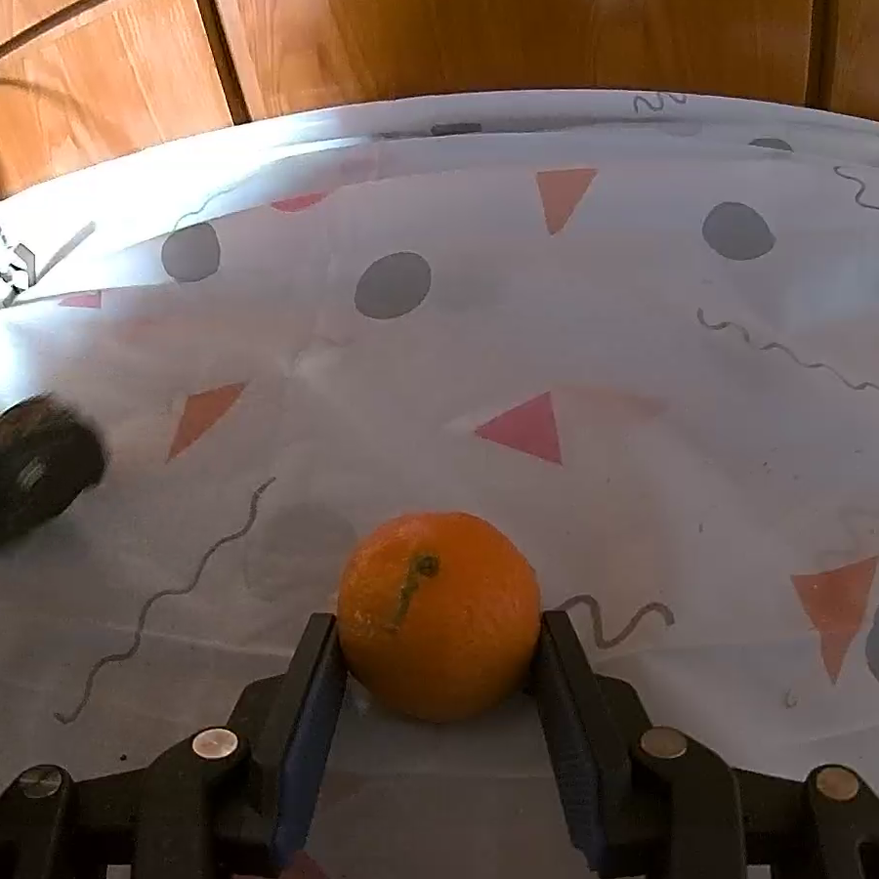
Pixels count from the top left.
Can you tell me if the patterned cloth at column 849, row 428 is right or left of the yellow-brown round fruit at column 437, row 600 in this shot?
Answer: right
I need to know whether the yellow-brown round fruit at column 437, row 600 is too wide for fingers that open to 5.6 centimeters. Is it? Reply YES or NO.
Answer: NO
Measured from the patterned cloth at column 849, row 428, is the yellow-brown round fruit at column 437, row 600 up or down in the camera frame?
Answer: down
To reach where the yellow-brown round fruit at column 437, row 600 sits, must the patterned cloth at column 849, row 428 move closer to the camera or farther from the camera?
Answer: closer
